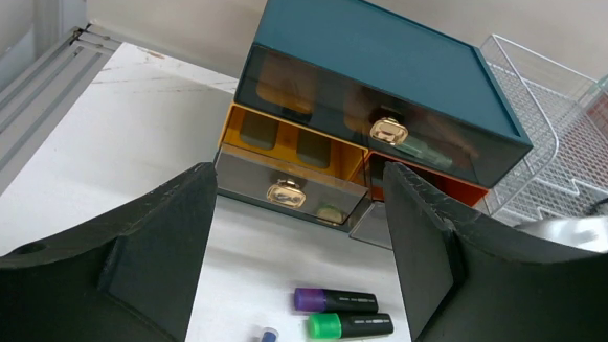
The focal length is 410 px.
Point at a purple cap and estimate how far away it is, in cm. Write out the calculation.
Location: (308, 300)
Edges: (294, 300), (325, 300)
Apparent span = 325 − 294 = 31 px
True span ≈ 3.6 cm
Distance = focal length × true span ÷ apparent span = 410 × 3.6 ÷ 31 = 47.6 cm
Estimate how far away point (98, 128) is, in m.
0.540
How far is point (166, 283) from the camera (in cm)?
10.1
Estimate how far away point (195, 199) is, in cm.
12.5
